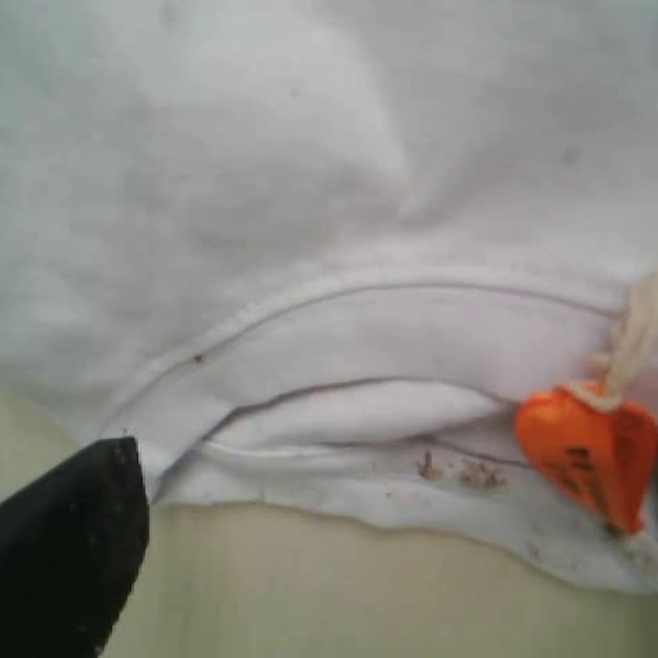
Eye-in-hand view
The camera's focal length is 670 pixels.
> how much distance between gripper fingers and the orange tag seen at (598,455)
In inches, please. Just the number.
1.3
